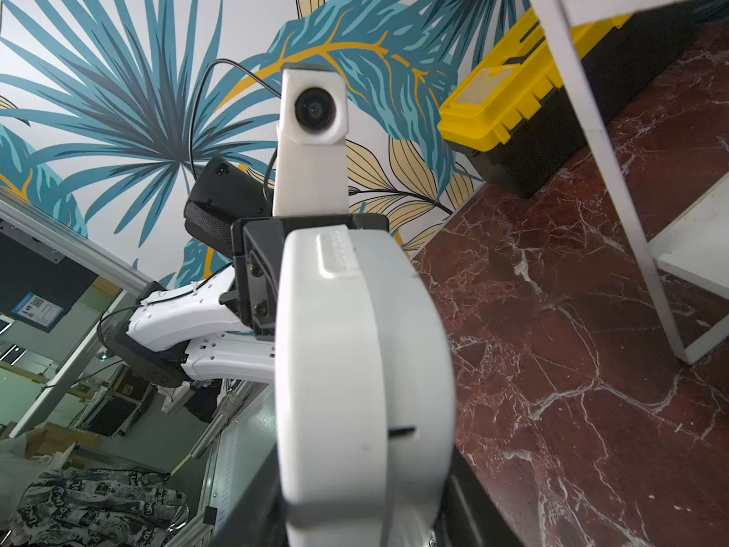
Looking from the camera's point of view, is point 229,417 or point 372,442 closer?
point 372,442

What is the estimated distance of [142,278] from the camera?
640mm

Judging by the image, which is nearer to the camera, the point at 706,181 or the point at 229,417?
the point at 706,181

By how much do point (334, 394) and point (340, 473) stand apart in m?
0.02

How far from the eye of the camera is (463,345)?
0.48 metres

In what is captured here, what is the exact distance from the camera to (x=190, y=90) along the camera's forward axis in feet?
1.71

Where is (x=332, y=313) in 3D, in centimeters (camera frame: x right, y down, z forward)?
(-0.7, 0.8, 7.0)

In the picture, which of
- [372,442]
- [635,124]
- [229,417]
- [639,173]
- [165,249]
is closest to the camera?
[372,442]

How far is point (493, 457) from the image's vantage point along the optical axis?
1.198ft

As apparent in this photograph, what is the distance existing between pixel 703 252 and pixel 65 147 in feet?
2.66

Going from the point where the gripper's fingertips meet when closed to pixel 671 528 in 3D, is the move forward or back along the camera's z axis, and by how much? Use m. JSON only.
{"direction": "forward", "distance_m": 0.154}

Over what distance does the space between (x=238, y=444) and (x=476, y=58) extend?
0.97 m

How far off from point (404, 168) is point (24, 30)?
2.111 ft

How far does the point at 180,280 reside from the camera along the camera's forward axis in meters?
0.66

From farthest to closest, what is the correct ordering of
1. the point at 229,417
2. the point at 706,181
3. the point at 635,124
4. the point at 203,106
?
1. the point at 229,417
2. the point at 203,106
3. the point at 635,124
4. the point at 706,181

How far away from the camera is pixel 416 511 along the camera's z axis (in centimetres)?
7.3

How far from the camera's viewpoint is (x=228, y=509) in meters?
0.64

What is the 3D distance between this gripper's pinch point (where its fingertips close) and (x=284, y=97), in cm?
15.1

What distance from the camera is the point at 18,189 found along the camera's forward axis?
527 millimetres

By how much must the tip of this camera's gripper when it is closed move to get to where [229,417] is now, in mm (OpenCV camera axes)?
(-375, 324, 762)

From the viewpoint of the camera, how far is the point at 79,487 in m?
1.90

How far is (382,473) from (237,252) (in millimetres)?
140

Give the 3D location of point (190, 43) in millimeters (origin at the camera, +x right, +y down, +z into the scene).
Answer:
(-284, -350, 494)

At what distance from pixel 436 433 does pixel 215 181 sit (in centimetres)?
23.3

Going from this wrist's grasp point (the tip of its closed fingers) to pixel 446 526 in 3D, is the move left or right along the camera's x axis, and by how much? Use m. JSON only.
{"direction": "right", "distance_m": 0.020}

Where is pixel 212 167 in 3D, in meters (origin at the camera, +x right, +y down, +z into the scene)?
(-0.117, -0.077, 0.235)

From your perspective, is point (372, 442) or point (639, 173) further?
point (639, 173)
